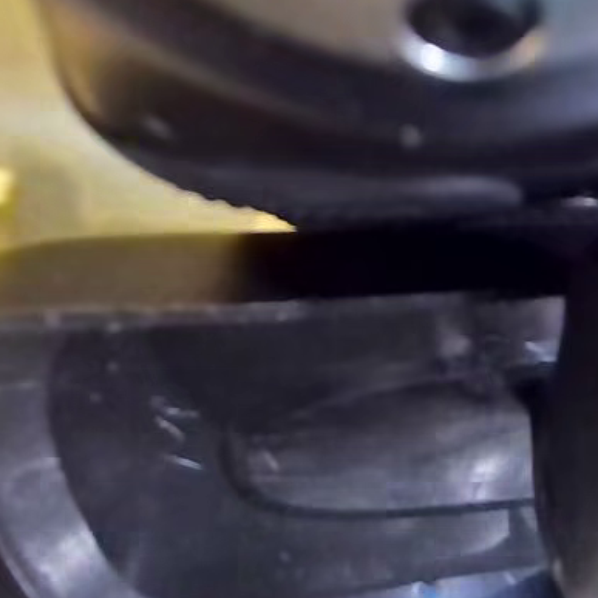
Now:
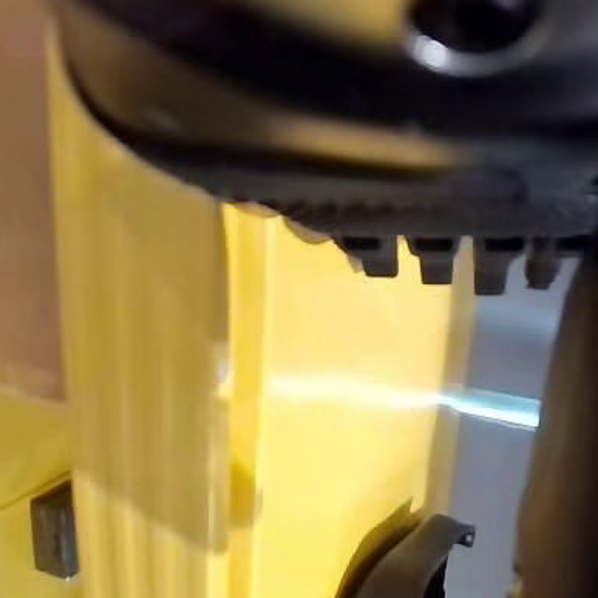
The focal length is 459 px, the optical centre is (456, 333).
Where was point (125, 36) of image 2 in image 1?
on the gripper
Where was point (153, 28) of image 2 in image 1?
on the gripper
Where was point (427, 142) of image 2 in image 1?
moved
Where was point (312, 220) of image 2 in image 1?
on the gripper
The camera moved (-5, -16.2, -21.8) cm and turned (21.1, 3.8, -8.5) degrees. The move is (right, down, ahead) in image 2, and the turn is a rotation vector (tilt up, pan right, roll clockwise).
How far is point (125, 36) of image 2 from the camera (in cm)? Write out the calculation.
Match in image 1: it moves with the camera, so can't triangulate
Depth by eye ≈ 4.4 cm
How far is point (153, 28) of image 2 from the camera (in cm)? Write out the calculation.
Match in image 1: it moves with the camera, so can't triangulate
Depth by eye ≈ 4.4 cm
